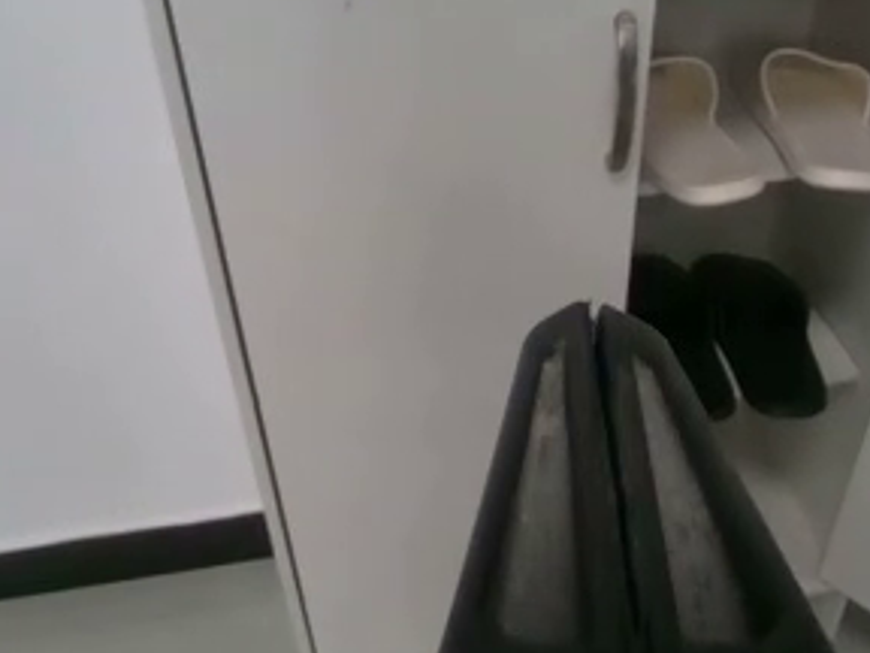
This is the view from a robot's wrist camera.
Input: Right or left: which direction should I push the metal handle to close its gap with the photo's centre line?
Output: left
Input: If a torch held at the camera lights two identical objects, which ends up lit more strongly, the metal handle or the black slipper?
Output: the metal handle
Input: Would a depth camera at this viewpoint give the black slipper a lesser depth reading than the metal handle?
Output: no
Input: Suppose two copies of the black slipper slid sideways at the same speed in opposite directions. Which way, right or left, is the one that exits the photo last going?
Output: left
